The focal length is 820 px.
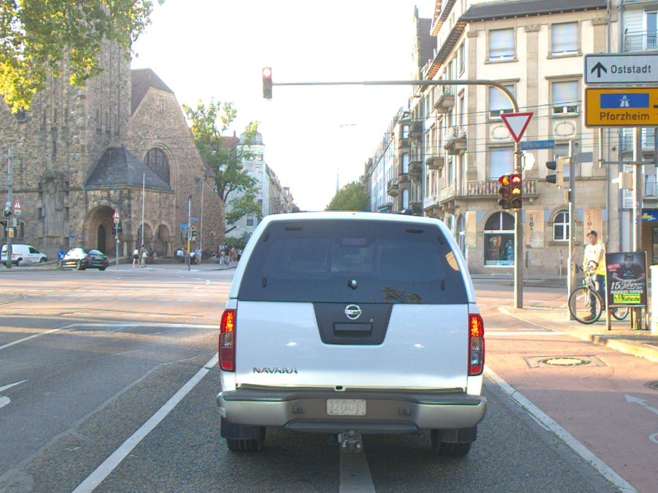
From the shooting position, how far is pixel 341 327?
17.2ft

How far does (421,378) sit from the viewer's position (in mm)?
5178

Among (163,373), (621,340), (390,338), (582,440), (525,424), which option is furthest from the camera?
(621,340)

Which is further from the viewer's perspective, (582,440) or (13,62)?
(13,62)

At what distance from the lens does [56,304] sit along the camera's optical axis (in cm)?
2256

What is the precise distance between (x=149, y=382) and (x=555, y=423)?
173 inches

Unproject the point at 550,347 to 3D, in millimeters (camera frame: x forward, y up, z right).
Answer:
(12132, -1440, 3321)

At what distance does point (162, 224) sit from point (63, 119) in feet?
43.2

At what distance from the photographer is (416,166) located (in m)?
77.7

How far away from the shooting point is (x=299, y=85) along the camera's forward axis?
22191mm

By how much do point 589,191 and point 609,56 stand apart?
36809 mm

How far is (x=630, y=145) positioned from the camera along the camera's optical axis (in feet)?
157

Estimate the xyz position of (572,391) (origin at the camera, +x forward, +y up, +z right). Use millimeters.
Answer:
(8690, -1483, 2617)

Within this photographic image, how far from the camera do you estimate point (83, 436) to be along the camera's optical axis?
671cm

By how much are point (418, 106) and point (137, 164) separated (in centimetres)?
2772

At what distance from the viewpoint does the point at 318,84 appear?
72.1ft

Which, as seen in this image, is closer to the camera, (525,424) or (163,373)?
(525,424)

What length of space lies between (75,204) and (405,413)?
77.0m

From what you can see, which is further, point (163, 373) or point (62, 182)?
point (62, 182)

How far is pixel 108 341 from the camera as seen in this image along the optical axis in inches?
515

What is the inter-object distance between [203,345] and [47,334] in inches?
136

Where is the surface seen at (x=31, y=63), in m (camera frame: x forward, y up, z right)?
(25.98, 5.45, -9.27)

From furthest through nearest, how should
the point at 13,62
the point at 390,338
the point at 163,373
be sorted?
the point at 13,62 → the point at 163,373 → the point at 390,338
